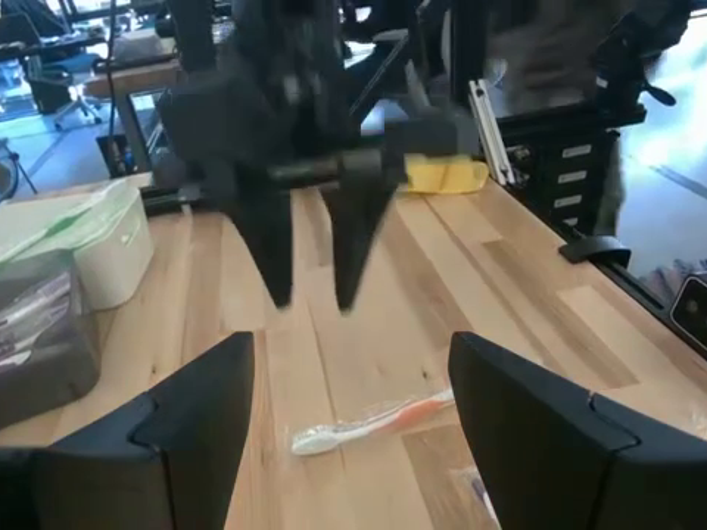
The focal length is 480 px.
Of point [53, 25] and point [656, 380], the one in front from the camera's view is point [656, 380].
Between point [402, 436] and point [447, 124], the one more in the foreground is point [447, 124].
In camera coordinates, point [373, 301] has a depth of 46.1 centimetres.
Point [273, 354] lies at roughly 41.2 centimetres from the camera.
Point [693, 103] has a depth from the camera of 319.9 centimetres.
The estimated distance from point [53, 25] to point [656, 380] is 421.2 centimetres.
